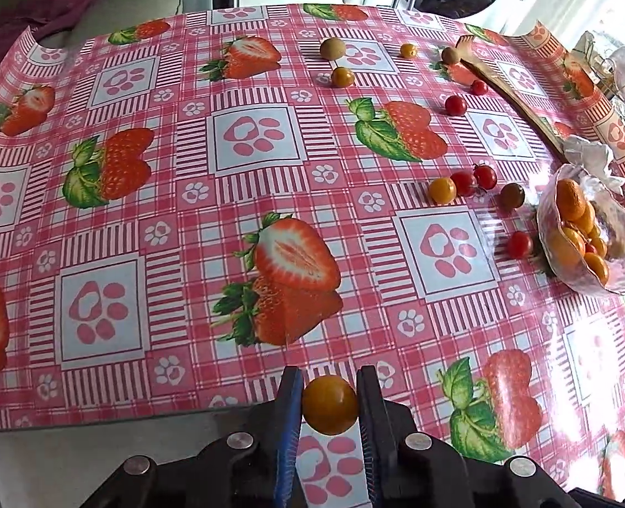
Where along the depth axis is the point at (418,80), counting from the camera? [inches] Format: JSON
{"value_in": 12.9}
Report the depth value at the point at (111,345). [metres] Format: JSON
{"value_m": 0.185}
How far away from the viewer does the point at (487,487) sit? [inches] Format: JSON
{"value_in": 2.3}
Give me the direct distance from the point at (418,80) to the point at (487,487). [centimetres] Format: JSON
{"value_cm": 37.4}
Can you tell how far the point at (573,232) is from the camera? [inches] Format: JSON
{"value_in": 8.8}
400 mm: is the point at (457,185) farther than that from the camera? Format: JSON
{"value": false}
